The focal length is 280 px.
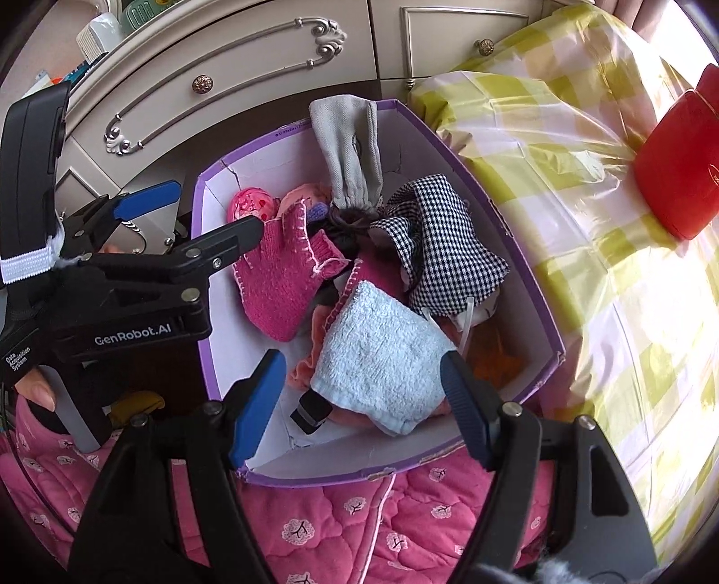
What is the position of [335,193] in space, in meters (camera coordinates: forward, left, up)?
(0.267, 0.028, 0.086)

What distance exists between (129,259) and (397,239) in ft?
0.56

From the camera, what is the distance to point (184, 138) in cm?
31.3

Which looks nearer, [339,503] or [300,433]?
[339,503]

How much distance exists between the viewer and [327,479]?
140mm

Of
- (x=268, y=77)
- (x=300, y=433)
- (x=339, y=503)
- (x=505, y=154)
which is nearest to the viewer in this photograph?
(x=339, y=503)

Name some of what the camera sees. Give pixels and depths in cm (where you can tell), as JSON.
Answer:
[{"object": "purple box", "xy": [530, 288], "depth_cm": 16.9}, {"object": "pink quilted cloth", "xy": [360, 517]}, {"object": "yellow-checked plastic cover", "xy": [584, 180], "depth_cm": 20.0}, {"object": "black-and-white checked pouch", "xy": [441, 252], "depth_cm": 18.9}, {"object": "light blue towel", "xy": [382, 360], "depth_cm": 19.2}, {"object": "pink rose-print roll", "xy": [250, 202], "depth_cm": 29.5}]

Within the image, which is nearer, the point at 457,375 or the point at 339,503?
the point at 457,375

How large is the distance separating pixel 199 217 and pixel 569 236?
33.9cm

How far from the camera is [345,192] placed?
0.878 feet

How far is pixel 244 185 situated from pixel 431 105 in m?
0.23

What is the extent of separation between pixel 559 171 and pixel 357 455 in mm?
312

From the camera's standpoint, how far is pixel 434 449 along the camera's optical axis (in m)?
0.14

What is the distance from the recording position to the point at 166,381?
750 millimetres

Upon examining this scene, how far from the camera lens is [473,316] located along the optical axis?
0.660ft

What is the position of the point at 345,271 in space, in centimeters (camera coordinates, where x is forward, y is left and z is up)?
(23.9, 1.5, 0.7)

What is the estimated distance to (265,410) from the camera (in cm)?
9.0

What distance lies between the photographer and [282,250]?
218 millimetres
